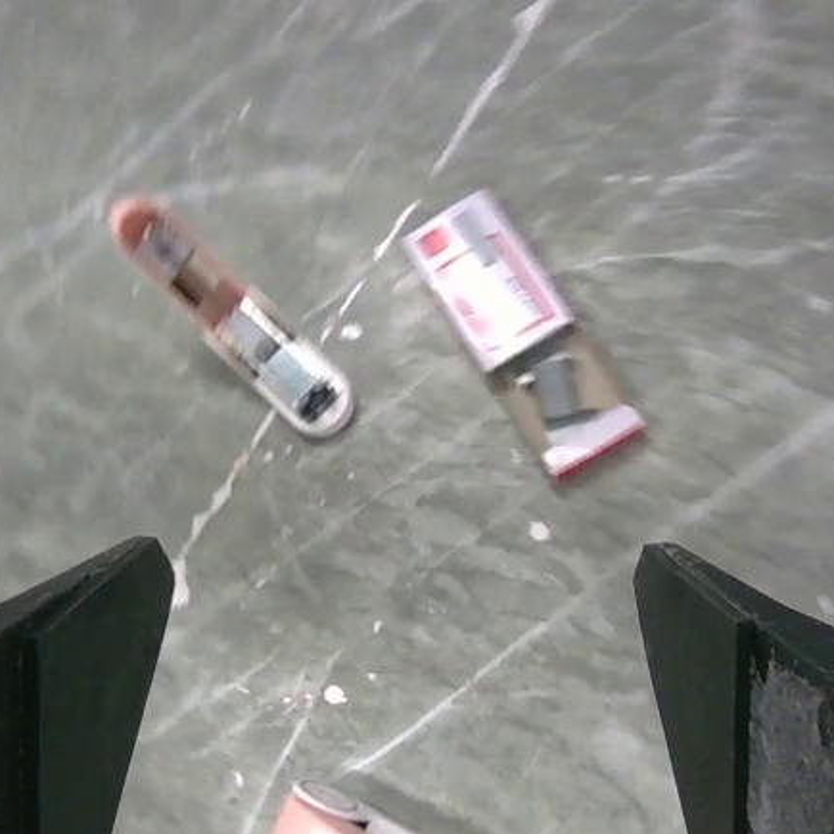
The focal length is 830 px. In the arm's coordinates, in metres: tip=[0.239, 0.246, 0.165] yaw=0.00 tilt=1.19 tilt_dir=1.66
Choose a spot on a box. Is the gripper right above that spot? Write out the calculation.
Box: pixel (539, 359)
Going straight down, the gripper lands at: (516, 640)
Gap right in the image ≈ 0.013 m
Gap up in the image ≈ 0.103 m
Image right, in the arm's axes = (cos(yaw), sin(yaw)) = (cos(0.00), sin(0.00)) = (1.000, 0.000)
Image up, in the arm's axes = (-sin(yaw), cos(yaw)) = (0.000, 1.000)
Move = gap right × image right + gap up × image up = 0.013 × (1.000, 0.000) + 0.103 × (0.000, 1.000) = (0.013, 0.103) m
Target = tip + move = (0.239, 0.246) + (0.013, 0.103) = (0.252, 0.349) m
Distance to move = √(0.013² + 0.103²) = 0.104 m
Lined up (within 0.02 m)? 0.104 ≥ 0.02, so no
